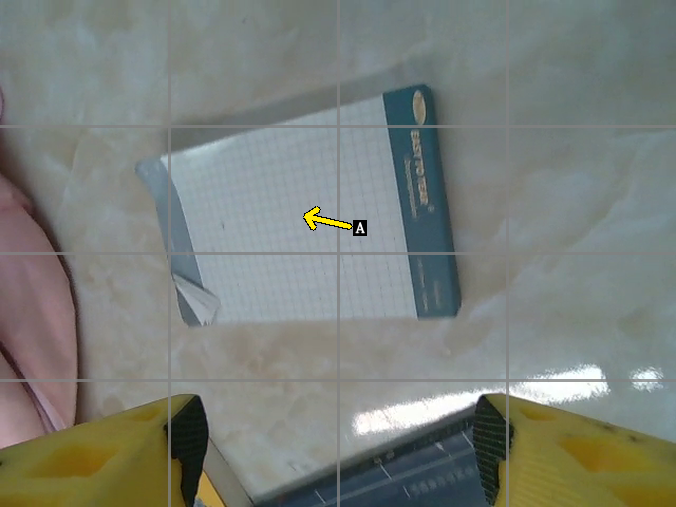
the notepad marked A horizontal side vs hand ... Left.
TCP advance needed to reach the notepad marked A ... 106 mm.
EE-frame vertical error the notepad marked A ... 8 mm up.
